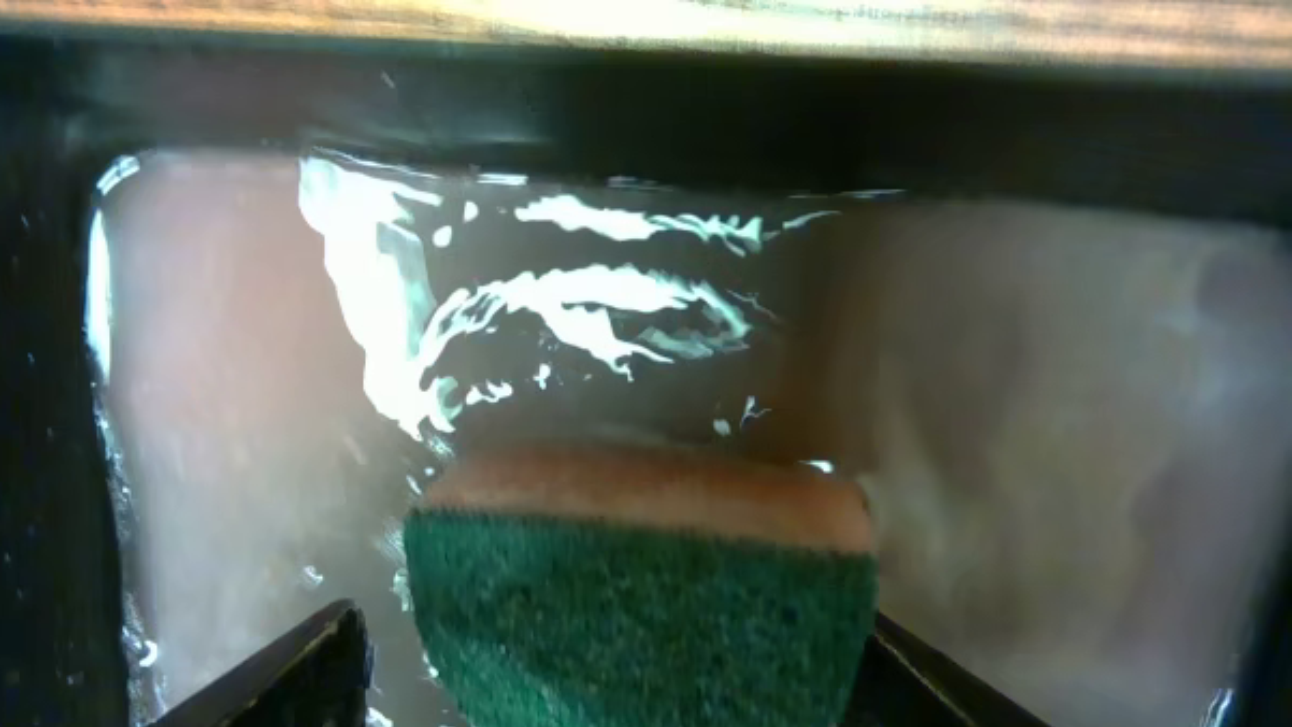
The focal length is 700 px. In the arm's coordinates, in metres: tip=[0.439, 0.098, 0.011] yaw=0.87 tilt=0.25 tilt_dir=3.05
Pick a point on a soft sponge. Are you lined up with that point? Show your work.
Soft sponge: at (637, 624)
Where the gripper would land: (596, 640)
Gap right in the picture: about 0.006 m
Gap up in the picture: about 0.010 m
Picture right, in the arm's axes = (cos(yaw), sin(yaw)) = (cos(0.87), sin(0.87)) = (0.645, 0.764)
Picture up, in the arm's axes = (-sin(yaw), cos(yaw)) = (-0.764, 0.645)
Move = gap right * picture right + gap up * picture up = 0.006 * (0.645, 0.764) + 0.010 * (-0.764, 0.645) = (-0.004, 0.011) m
New position = tip + move = (0.439, 0.098) + (-0.004, 0.011) = (0.435, 0.109) m
Length of the move = sqrt((-0.004)^2 + 0.011^2) = 0.012 m
Lined up (within 0.02 m)? 0.012 < 0.02, so yes
